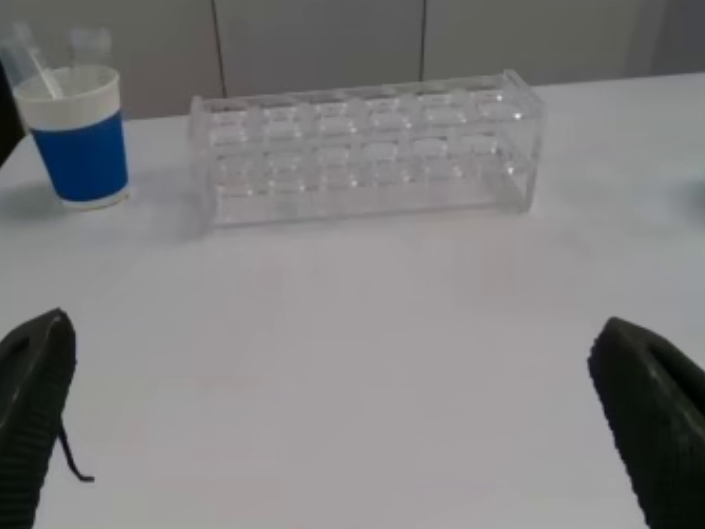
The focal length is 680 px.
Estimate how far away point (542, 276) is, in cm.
42.1
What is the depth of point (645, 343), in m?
0.106
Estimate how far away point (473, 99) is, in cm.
47.1
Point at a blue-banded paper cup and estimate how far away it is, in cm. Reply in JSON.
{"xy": [74, 122], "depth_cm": 49.0}
